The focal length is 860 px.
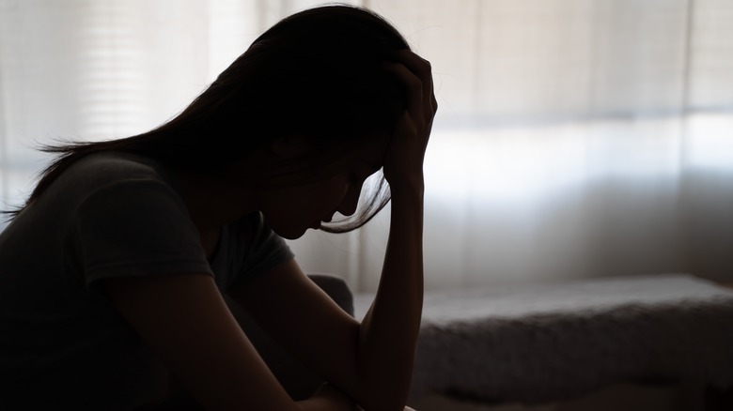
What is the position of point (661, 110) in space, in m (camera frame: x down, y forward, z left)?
(-0.30, 2.70, -0.92)

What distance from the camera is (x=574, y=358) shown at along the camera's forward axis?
1.83m

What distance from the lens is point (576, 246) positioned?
2707mm

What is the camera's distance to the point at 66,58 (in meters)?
2.24

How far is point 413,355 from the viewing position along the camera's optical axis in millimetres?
1112

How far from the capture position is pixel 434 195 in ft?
8.32

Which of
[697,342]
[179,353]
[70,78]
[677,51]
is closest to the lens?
[179,353]

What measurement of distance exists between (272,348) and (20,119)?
1352 millimetres

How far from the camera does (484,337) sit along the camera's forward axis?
69.9 inches

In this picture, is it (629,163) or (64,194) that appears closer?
(64,194)

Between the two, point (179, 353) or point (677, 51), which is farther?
point (677, 51)

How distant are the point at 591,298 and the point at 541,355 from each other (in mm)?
258

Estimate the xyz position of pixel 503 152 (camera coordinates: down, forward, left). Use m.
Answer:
(-0.16, 2.60, -0.41)

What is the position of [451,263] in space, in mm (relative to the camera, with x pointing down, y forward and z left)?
(174, 2598, -256)

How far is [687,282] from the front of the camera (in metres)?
2.18

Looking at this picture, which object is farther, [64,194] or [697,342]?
[697,342]

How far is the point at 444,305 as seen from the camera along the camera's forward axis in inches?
78.1

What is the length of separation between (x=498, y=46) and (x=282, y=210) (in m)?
1.69

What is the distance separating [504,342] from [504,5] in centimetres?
114

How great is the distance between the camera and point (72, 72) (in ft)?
7.39

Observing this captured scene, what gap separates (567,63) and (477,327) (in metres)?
1.12

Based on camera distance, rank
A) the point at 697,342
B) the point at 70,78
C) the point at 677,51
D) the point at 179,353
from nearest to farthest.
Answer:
the point at 179,353, the point at 697,342, the point at 70,78, the point at 677,51

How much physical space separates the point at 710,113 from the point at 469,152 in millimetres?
831
